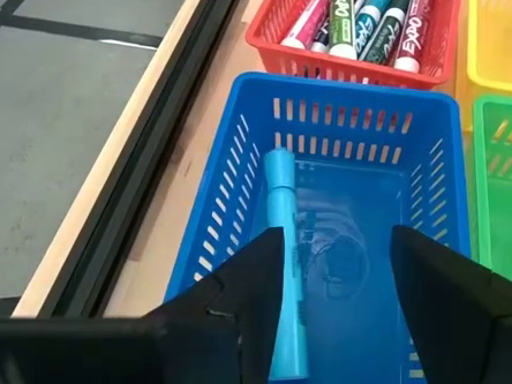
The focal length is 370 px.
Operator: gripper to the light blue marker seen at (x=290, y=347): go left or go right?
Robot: left
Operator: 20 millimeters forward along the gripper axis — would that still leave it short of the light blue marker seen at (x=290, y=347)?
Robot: yes
